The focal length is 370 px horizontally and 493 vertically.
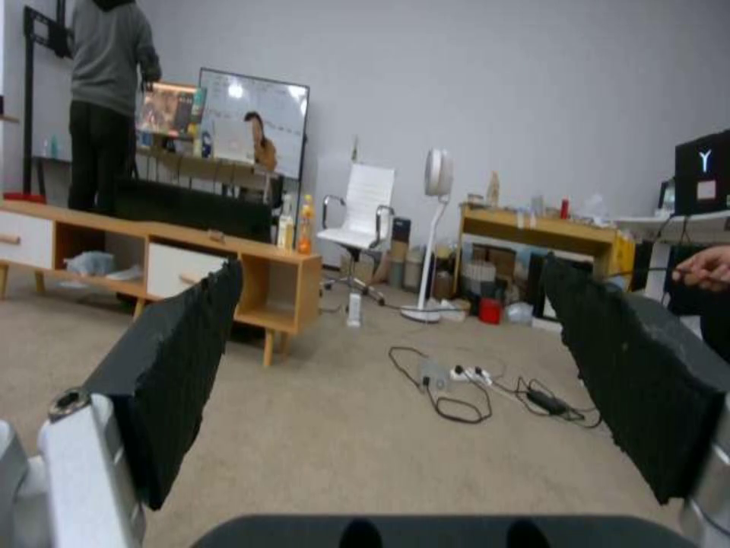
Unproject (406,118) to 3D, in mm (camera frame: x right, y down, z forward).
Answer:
(478, -1420, 4526)

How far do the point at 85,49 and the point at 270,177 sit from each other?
1382mm

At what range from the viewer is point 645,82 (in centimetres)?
412.5

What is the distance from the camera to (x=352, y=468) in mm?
1089

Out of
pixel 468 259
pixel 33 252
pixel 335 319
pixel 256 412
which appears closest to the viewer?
pixel 256 412

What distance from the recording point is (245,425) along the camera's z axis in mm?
1200

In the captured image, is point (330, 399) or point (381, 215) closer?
point (330, 399)

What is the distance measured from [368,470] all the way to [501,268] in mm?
3299

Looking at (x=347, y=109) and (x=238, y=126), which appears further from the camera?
(x=347, y=109)

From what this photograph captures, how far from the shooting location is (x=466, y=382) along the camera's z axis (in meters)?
1.845

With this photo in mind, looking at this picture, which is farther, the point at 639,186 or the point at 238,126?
the point at 639,186

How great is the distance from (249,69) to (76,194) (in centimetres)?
288.3

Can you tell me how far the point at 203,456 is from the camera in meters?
1.027

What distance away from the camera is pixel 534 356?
2441 millimetres

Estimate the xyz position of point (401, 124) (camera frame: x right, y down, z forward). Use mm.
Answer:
(423, -1368, 4538)

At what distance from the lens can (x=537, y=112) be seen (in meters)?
4.292

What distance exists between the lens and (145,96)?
309.3 cm

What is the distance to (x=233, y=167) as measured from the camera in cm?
300.8

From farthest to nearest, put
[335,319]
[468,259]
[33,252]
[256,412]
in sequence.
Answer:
1. [468,259]
2. [335,319]
3. [33,252]
4. [256,412]

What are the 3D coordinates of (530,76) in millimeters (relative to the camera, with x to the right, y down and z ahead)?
(1885, -1708, 4276)

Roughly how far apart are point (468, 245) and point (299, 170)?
218.2cm

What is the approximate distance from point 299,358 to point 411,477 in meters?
0.858

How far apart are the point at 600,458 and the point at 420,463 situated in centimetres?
74.2
